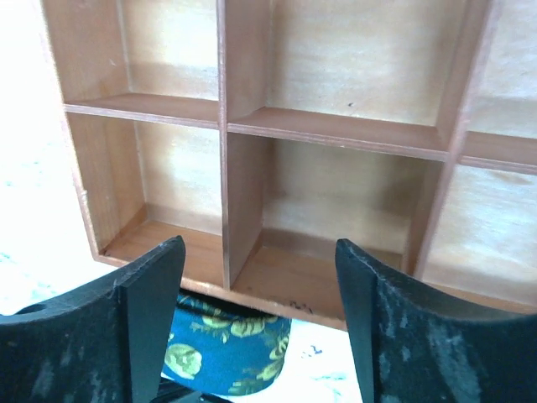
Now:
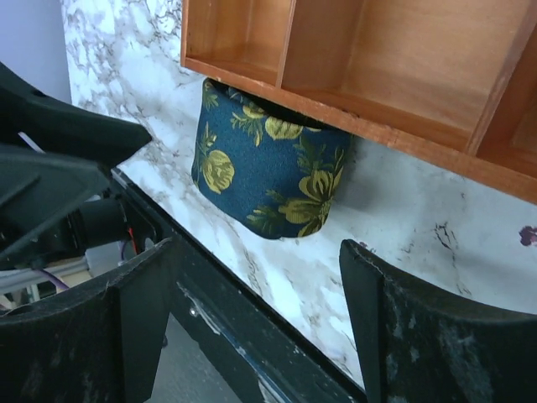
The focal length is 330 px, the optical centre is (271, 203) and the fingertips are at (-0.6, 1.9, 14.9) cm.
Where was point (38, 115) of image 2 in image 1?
out of view
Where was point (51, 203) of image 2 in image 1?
out of view
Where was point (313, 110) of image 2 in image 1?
[269, 307]
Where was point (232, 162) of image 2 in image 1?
[196, 350]
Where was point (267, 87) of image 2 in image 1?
[214, 288]
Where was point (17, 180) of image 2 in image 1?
out of view
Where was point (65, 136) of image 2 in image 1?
out of view
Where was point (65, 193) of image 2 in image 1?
out of view
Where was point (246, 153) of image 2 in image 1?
[213, 347]
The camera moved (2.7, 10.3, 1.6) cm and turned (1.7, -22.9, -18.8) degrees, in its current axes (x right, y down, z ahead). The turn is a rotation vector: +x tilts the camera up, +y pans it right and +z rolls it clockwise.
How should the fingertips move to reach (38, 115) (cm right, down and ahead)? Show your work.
Same point in image 1: out of view, so can't triangulate
Depth ≈ 21.0 cm
Right of the camera ≈ -15.1 cm
Down from the camera ≈ -5.7 cm
From the fingertips = (right, down, depth) − fingertips = (-15.1, -5.7, 21.0) − (-0.6, 1.9, 14.9) = (-14.5, -7.6, 6.1) cm
Between the fingers? no
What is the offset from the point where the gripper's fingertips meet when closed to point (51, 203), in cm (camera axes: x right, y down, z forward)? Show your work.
Same point in image 1: out of view, so can't triangulate
Depth ≈ 17.6 cm
Right of the camera ≈ -11.9 cm
Down from the camera ≈ 0.0 cm
From the fingertips = (right, down, depth) − fingertips = (-11.9, 0.0, 17.6) − (-0.6, 1.9, 14.9) = (-11.3, -1.9, 2.7) cm
Between the fingers? no
